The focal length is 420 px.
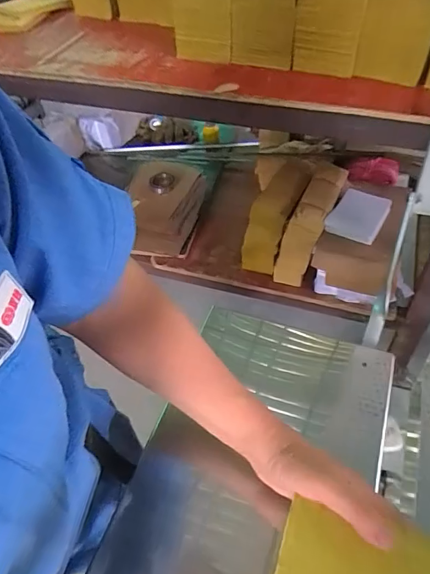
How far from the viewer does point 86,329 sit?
0.383m

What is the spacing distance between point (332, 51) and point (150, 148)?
35.36 inches

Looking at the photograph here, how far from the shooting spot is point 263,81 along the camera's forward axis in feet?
2.414

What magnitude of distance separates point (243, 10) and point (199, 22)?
173 mm

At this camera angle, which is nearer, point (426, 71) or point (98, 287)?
point (98, 287)

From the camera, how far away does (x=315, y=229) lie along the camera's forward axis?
939 mm

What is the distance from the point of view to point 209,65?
0.795 m

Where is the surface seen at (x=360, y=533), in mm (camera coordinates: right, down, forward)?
(108, 181, 311)

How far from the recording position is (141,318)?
36.5cm

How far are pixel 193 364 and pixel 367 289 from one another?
2.278 ft

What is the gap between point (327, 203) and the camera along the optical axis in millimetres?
979

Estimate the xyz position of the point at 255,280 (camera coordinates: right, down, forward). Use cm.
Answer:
(11.1, -1.9, 112.2)

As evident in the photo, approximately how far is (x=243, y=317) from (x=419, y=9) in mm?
817

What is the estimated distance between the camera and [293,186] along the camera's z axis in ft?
3.475

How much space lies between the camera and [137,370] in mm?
390

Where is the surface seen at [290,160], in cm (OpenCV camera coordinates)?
(20.8, -34.6, 112.3)

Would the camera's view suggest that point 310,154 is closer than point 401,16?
No

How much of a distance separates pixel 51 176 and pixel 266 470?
0.291 meters

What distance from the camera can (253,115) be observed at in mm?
745

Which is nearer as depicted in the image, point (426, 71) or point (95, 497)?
point (95, 497)

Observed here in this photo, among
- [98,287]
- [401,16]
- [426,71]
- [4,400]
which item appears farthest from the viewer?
[426,71]

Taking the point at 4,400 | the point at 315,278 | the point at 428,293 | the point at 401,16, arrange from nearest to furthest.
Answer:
the point at 4,400 → the point at 401,16 → the point at 428,293 → the point at 315,278

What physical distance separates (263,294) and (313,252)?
0.202m
